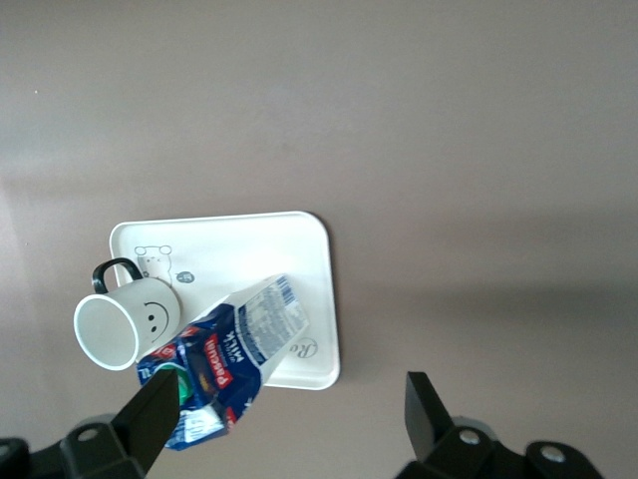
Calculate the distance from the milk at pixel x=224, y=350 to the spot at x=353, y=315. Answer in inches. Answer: The distance is about 6.5 inches.
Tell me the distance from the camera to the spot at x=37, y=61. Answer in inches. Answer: Roughly 19.7 inches.
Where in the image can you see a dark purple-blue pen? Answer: I can't spot any dark purple-blue pen.
